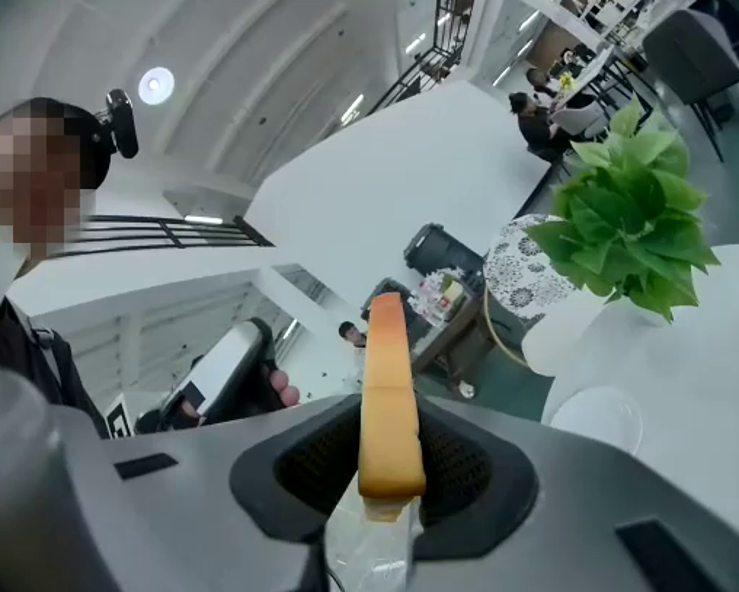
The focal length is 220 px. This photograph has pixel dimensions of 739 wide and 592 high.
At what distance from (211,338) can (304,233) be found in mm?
2084

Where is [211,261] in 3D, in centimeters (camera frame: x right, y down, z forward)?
(-164.4, -34.7, 201.4)

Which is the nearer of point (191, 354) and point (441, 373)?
point (441, 373)

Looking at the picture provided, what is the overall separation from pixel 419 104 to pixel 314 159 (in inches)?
72.63

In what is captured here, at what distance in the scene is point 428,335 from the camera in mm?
1249

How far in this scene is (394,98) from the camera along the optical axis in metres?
4.253

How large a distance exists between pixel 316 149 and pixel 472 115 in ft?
8.091

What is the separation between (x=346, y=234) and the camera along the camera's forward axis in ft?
10.217

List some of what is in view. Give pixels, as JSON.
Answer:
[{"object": "slice", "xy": [392, 390]}, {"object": "plate", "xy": [598, 424]}]

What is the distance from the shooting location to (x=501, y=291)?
796 millimetres

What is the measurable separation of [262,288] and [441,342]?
226.3 cm

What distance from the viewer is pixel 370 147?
9.341ft

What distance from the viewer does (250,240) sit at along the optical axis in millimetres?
3389

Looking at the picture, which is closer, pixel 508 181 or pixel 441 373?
pixel 441 373

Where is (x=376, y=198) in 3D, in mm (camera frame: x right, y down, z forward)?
(83, -1389, 2952)

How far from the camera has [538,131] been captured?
5.101 feet

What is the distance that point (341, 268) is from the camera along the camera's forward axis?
10.567ft

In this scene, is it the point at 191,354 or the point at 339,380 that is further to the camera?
the point at 339,380
